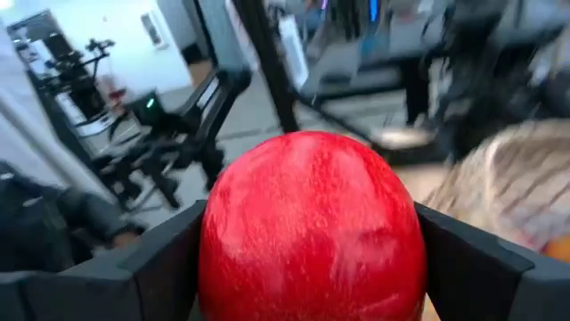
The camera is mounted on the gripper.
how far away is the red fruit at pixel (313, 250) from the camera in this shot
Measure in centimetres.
7.2
